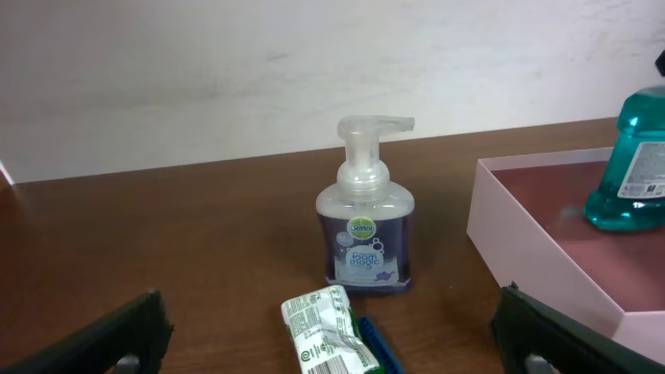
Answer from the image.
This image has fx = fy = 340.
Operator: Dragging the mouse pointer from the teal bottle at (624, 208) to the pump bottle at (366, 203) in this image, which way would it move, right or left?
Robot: left
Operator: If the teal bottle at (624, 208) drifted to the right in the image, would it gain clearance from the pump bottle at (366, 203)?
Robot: yes
